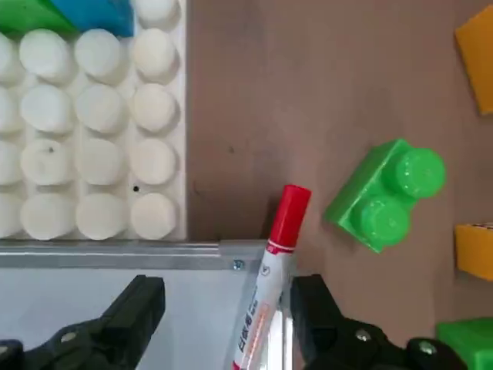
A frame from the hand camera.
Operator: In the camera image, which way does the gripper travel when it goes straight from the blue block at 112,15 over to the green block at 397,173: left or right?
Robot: right
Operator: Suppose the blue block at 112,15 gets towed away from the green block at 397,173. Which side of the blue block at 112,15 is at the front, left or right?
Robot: left
